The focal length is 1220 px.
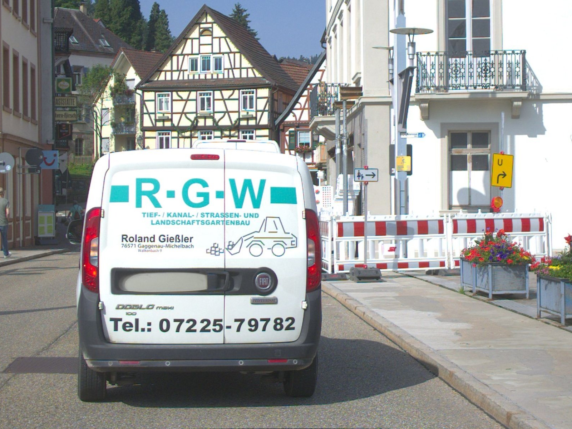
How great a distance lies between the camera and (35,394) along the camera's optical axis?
9.42m

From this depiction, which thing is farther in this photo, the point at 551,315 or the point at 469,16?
the point at 469,16

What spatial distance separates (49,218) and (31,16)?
8008 mm

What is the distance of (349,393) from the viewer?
9.54 metres

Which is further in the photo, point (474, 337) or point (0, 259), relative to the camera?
point (0, 259)

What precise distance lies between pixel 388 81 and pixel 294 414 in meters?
19.7

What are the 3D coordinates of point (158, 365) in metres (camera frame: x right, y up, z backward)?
(-0.86, -1.01, -8.24)

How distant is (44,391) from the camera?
955 cm

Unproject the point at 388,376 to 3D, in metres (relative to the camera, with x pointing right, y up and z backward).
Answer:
(0.87, -1.38, -10.46)

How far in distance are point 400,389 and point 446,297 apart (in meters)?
7.72

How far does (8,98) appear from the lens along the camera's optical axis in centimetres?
3674

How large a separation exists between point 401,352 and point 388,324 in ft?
6.03

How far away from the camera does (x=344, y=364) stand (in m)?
11.2

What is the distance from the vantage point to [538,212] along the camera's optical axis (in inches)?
1074

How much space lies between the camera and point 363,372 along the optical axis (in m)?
10.7

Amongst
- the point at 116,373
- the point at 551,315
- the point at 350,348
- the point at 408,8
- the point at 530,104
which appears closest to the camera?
the point at 116,373

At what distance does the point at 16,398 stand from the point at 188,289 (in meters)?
1.72

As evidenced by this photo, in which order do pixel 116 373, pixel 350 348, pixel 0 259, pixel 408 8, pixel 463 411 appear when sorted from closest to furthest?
pixel 116 373 → pixel 463 411 → pixel 350 348 → pixel 408 8 → pixel 0 259

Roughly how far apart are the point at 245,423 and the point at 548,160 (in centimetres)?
2012

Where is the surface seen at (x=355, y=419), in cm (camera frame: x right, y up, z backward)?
(48, -140, -843)

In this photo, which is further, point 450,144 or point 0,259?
point 0,259

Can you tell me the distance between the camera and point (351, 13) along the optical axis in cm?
3468

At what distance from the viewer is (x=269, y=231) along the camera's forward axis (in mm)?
8403
